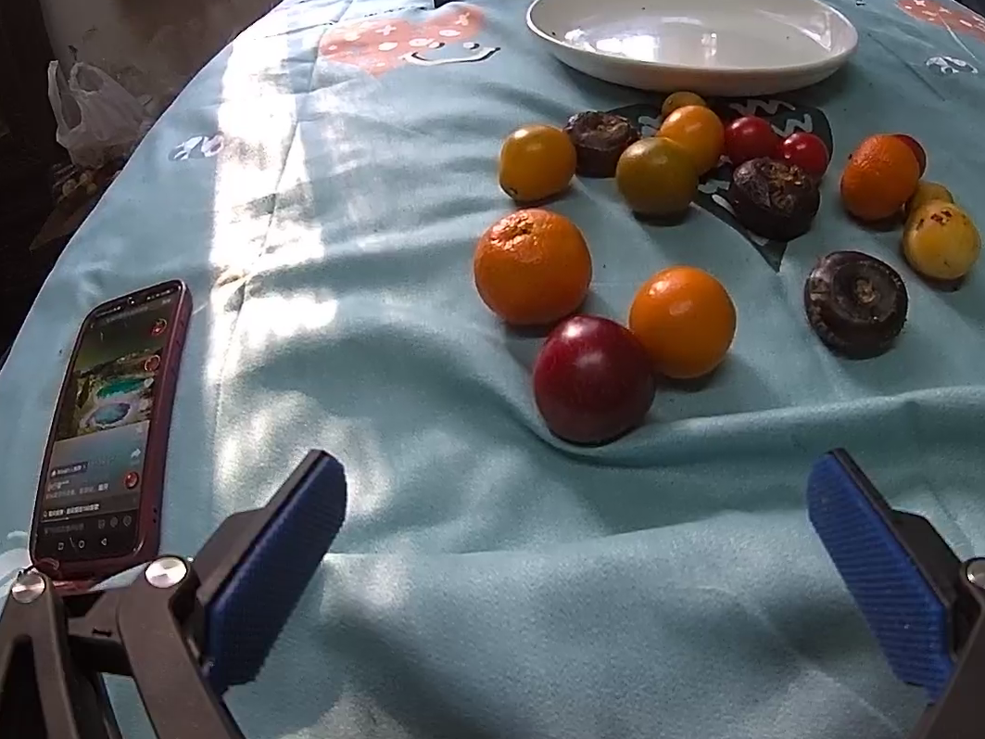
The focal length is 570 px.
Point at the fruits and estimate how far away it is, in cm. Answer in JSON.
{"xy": [534, 266], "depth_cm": 20.6}
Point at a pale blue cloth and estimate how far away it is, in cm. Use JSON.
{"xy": [409, 630], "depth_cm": 12.4}
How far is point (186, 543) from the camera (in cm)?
15.8
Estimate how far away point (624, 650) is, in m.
0.117
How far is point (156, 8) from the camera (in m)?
1.001
